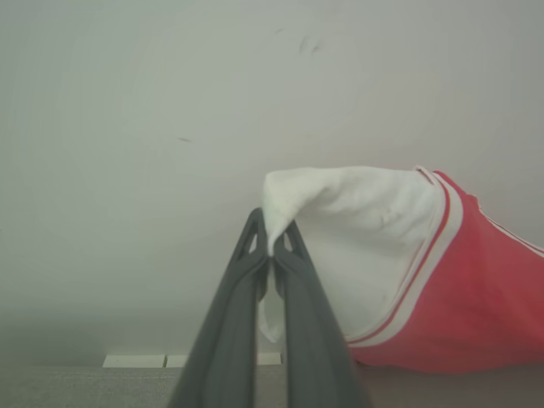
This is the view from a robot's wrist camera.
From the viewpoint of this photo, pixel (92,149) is 27.8cm away.
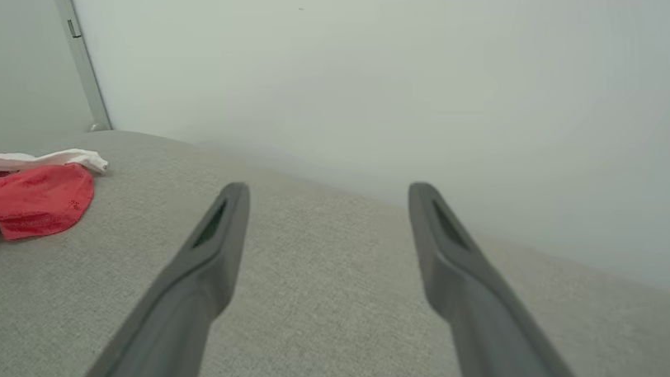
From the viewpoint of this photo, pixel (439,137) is 51.6cm away.
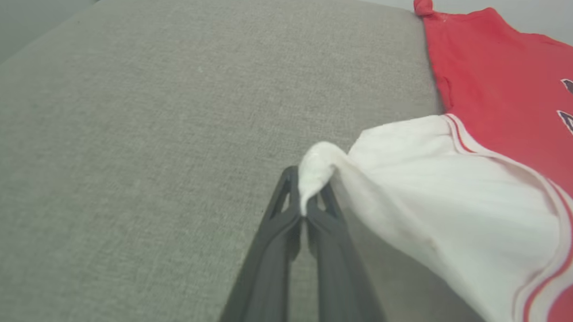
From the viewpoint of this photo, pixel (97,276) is 15.1cm away.
